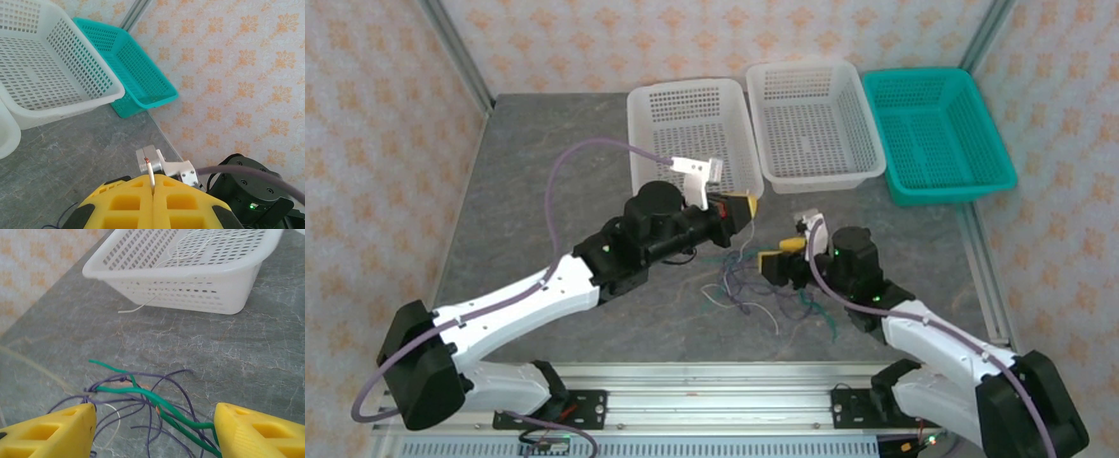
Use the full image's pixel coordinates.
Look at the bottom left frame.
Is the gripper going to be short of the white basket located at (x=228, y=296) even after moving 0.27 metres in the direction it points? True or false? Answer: false
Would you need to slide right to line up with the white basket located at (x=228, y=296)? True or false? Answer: true
